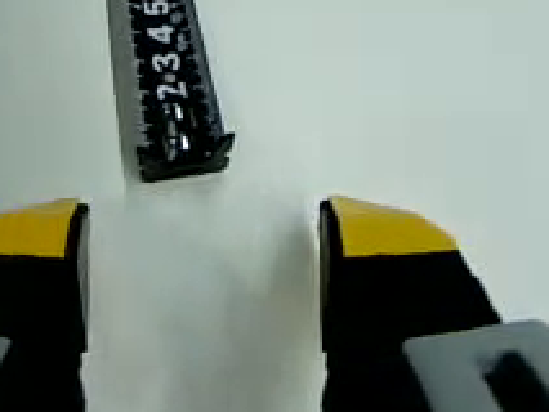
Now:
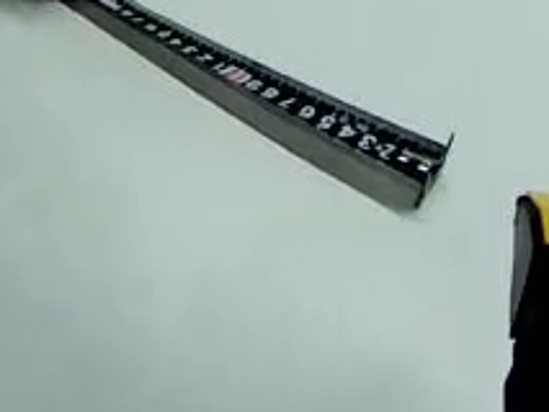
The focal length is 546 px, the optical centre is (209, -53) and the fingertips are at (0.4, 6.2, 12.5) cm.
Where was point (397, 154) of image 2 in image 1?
[174, 102]
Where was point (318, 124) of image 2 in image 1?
[146, 3]
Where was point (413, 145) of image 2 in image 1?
[201, 109]
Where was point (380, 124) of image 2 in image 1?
[197, 55]
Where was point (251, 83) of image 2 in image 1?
out of view
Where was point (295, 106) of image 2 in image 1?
out of view
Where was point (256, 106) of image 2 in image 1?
out of view
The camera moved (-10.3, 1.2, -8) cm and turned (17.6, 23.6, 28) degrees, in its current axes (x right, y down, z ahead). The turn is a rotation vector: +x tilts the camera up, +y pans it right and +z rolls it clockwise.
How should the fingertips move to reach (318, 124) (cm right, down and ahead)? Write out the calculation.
Match in image 1: (146, 3)
Lens distortion: small
Corrected for the turn = (146, 3) rotated by (-17.6, -23.6, -28) degrees = (-27, 294)
Disparity in x = -27 − 318 = -345 px
Pixels from centre = -27 − 209 = -236 px
Depth = (focal length × move right − pixels from centre × move ahead) ÷ disparity = (546 × (-10.3) − (-236) × (-8)) ÷ (-345) = (-5623.8 − 1888) ÷ (-345) = -7511.8 ÷ (-345) = 21.8 cm
Right of the camera ≈ 4.6 cm
Down from the camera ≈ 7.4 cm
From the fingertips = (right, down, depth) − fingertips = (4.6, 7.4, 21.8) − (0.4, 6.2, 12.5) = (4.2, 1.2, 9.3) cm
Between the fingers? no
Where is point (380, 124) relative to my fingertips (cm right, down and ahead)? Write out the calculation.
Match in image 1: (197, 55)
Lens distortion: large, but it has little effect on this depth
Corrected for the turn = (197, 55) rotated by (-17.6, -23.6, -28) degrees = (62, 312)
Disparity in x = 62 − 380 = -318 px
Pixels from centre = 62 − 209 = -147 px
Depth = (focal length × move right − pixels from centre × move ahead) ÷ disparity = (546 × (-10.3) − (-147) × (-8)) ÷ (-318) = (-5623.8 − 1176) ÷ (-318) = -6799.8 ÷ (-318) = 21.4 cm
Right of the camera ≈ 7.2 cm
Down from the camera ≈ 7.5 cm
From the fingertips = (right, down, depth) − fingertips = (7.2, 7.5, 21.4) − (0.4, 6.2, 12.5) = (6.8, 1.3, 8.9) cm
Between the fingers? no
